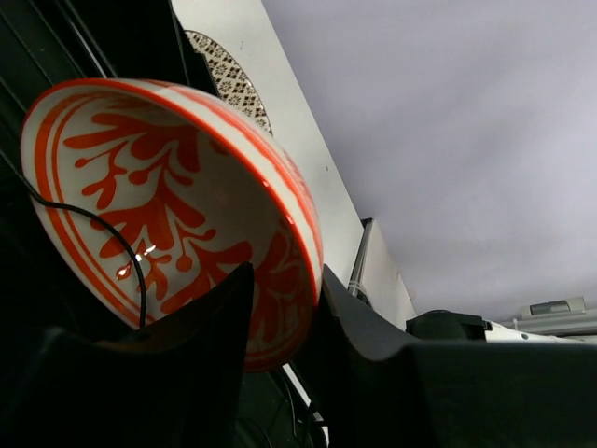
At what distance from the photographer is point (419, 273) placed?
0.717 m

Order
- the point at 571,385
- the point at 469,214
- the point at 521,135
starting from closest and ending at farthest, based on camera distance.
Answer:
the point at 571,385, the point at 521,135, the point at 469,214

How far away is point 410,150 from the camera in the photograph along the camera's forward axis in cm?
58.7

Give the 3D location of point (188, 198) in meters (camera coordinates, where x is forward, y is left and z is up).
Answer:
(0.161, 0.048, 0.012)

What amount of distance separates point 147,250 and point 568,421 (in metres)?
0.157

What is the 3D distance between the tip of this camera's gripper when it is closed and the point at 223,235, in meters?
0.034

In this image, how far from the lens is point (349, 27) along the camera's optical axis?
1.694 feet

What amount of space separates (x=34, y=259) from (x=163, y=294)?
0.056 metres

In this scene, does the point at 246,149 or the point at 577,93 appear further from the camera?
the point at 577,93

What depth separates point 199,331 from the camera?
3.08 inches

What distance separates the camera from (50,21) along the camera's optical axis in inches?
6.81

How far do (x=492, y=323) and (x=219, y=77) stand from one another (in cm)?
37.2

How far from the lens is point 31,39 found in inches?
6.60

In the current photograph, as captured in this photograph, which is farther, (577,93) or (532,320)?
(532,320)

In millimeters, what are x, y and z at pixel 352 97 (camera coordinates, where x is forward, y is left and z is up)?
(567, -86, 200)

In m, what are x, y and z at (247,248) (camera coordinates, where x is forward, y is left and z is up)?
(0.161, 0.022, -0.010)

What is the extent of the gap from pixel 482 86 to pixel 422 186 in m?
0.175

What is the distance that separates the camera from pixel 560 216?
580 millimetres

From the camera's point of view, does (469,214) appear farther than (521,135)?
Yes

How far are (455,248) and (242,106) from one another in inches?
20.46

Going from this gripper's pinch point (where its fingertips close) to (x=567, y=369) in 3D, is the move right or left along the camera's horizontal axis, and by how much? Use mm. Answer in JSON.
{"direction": "right", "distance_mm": 30}

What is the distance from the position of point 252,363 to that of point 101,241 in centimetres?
8.0

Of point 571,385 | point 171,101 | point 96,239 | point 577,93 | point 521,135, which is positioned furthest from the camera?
point 521,135

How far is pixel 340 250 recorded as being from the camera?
0.523 metres

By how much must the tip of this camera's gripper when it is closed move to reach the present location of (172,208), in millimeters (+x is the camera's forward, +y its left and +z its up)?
(13, 50, 26)

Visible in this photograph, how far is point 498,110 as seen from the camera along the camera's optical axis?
1.709ft

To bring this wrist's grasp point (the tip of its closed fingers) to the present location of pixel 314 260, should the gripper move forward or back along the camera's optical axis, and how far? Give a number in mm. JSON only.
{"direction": "back", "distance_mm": 35}
